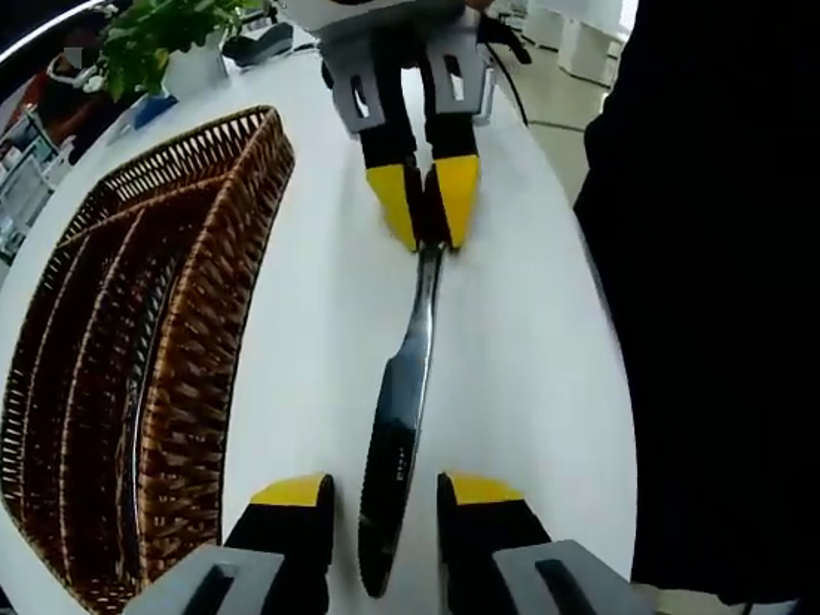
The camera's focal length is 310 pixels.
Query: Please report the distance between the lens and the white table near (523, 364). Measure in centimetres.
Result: Around 13.2cm.
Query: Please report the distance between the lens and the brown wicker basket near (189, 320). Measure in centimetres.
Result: Around 11.8cm.
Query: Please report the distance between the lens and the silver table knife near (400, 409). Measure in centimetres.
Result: Around 13.1cm.
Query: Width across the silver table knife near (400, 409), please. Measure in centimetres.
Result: Around 2.0cm.
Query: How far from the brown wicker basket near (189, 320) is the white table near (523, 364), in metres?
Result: Around 0.150m.
